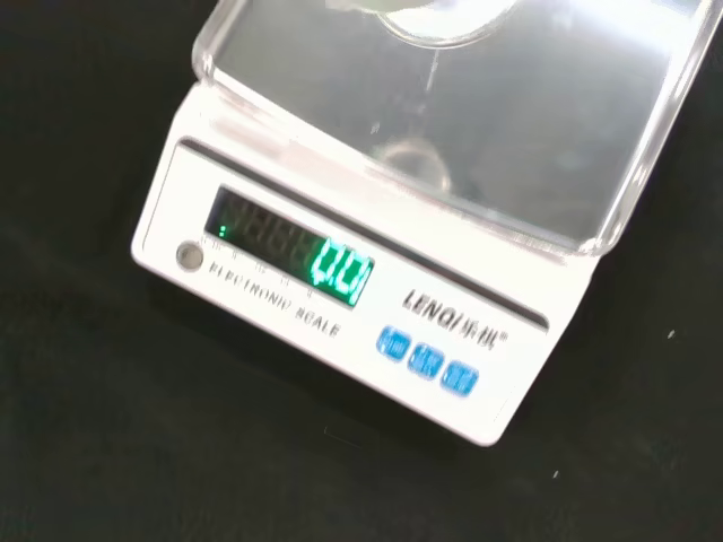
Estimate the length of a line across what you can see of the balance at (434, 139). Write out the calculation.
Physical span ≈ 18.7 cm
Endpoints: (205, 25), (621, 232)
Span in pixels = √((621 − 205)² + (232 − 25)²) = 465 px
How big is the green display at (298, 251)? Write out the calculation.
Physical span ≈ 7.6 cm
Endpoints: (212, 208), (365, 284)
Span in pixels = √((365 − 212)² + (284 − 208)²) = 171 px
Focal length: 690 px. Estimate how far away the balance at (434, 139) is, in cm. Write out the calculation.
Depth = focal length × physical span ÷ span in pixels = 690 × 18.7 ÷ 465 = 27.7 cm
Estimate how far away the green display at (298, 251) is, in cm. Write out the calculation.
Depth = focal length × physical span ÷ span in pixels = 690 × 7.6 ÷ 171 = 30.7 cm
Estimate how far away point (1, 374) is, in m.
0.335
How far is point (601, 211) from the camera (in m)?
0.272
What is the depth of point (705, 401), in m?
0.329
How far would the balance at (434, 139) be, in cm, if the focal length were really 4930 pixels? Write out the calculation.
Depth = focal length × physical span ÷ span in pixels = 4930 × 18.7 ÷ 465 = 198.3 cm
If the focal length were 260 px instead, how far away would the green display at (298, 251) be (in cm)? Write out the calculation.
Depth = focal length × physical span ÷ span in pixels = 260 × 7.6 ÷ 171 = 11.6 cm
